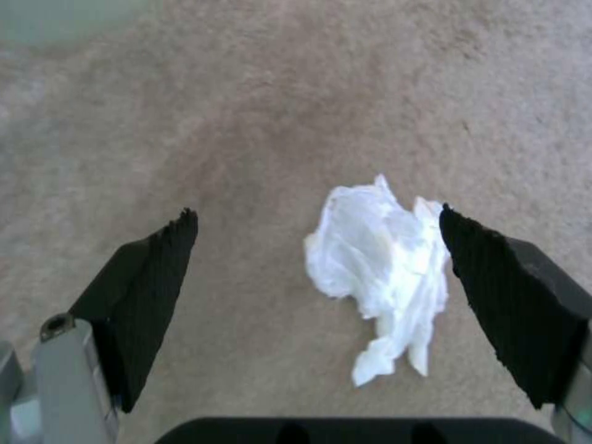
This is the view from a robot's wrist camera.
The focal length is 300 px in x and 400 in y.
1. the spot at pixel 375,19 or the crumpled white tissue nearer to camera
The crumpled white tissue.
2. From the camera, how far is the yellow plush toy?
Not in frame.
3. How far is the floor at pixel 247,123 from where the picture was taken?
24.6 centimeters.
